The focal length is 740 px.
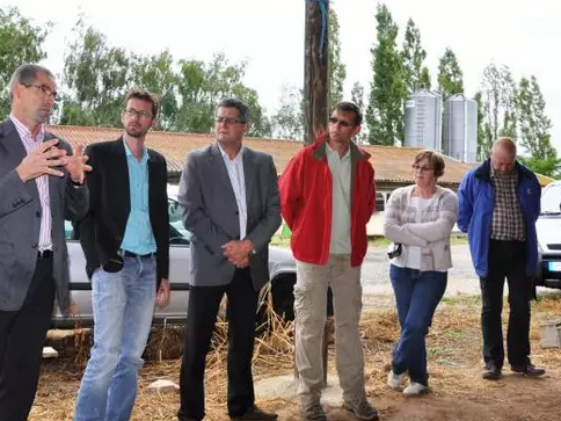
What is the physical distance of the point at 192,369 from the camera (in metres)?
4.51

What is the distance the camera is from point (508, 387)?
5.79 m

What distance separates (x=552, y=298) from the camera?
37.7 feet

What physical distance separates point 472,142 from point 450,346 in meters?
43.4

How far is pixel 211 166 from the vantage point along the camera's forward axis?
4.62 metres

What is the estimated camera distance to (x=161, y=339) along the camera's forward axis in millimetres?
7007

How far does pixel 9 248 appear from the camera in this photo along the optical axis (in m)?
3.14

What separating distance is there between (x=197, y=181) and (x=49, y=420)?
1845 millimetres

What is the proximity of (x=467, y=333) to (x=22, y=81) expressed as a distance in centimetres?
630

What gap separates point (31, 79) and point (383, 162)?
31.9 metres

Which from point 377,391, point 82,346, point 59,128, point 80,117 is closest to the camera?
point 377,391

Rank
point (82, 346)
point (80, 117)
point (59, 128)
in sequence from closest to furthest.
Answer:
point (82, 346), point (59, 128), point (80, 117)

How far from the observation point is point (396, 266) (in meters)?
5.56

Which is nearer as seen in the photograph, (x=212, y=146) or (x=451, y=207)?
(x=212, y=146)

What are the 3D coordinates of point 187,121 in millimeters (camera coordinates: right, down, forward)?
(-5743, -5494, 45402)

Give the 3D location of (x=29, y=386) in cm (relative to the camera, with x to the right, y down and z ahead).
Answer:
(-115, 80, 333)

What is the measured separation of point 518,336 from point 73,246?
3.84 meters

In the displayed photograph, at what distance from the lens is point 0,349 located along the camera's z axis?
316 centimetres

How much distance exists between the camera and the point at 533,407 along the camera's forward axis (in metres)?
5.26

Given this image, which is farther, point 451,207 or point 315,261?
point 451,207

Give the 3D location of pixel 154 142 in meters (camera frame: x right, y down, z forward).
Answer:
(-5.07, -2.76, 29.69)

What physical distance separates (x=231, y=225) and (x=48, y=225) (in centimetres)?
144

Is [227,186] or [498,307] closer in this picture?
[227,186]
